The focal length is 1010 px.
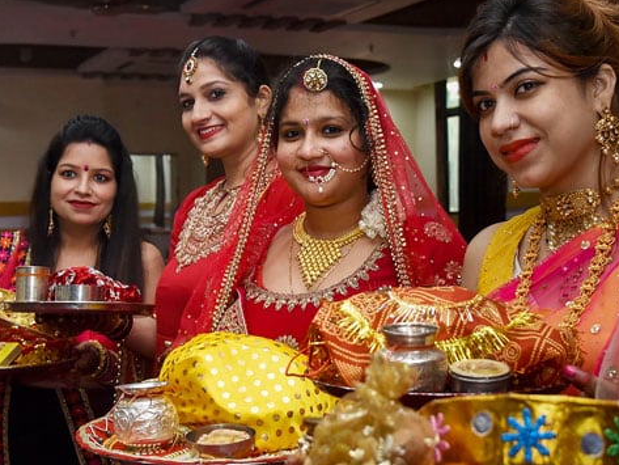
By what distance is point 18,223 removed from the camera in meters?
12.2

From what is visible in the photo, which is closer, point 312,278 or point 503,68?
point 503,68

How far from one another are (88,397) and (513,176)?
188 centimetres

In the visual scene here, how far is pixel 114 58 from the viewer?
11.1m

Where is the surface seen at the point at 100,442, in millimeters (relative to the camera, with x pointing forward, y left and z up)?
(2145, 440, -442)

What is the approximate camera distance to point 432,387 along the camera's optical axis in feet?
4.77

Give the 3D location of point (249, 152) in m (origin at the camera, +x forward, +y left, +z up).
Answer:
(3.40, 0.20, 0.27)

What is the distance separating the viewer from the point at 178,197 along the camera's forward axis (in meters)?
12.4

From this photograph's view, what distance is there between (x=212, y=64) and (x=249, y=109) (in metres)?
0.19

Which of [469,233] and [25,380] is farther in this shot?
[469,233]

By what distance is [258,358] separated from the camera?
203 cm

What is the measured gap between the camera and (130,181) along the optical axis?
12.0ft

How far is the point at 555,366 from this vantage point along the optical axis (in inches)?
63.7

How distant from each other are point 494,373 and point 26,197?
1119 centimetres

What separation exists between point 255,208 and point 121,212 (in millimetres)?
1022

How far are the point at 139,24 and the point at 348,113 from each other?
7.41 metres

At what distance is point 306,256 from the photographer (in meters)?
2.57

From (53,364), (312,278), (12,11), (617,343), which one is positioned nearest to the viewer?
(617,343)

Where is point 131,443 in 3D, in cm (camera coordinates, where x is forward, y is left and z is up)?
(202, 35, -42)

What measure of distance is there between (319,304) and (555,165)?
2.23 feet

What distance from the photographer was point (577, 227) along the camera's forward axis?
6.77 feet

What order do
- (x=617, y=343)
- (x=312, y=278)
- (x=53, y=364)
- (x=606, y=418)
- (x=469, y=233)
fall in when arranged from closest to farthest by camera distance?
(x=606, y=418), (x=617, y=343), (x=312, y=278), (x=53, y=364), (x=469, y=233)

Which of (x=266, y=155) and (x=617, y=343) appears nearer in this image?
(x=617, y=343)
